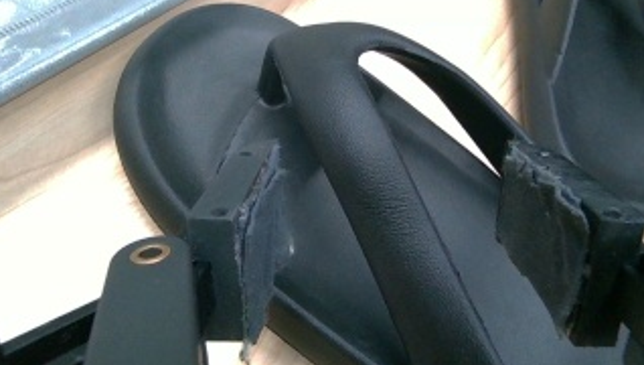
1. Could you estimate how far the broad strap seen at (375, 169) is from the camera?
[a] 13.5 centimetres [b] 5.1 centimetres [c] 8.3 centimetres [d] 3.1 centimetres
[a]
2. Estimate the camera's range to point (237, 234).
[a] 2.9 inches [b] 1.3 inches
[a]
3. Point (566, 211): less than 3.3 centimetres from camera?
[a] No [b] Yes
[a]
